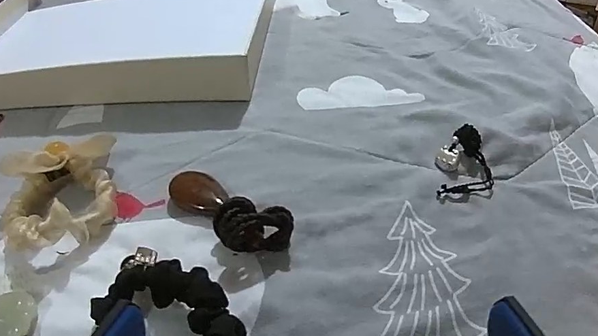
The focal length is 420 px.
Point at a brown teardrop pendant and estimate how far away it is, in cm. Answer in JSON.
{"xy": [193, 190], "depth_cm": 20.2}
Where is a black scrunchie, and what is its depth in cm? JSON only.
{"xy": [170, 285], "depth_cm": 15.4}
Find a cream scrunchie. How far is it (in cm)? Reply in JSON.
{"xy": [26, 230], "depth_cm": 16.2}
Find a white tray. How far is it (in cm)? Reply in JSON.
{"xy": [163, 30], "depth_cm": 34.1}
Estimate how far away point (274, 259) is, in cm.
18.4
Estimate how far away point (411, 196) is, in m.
0.210
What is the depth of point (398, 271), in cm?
18.0
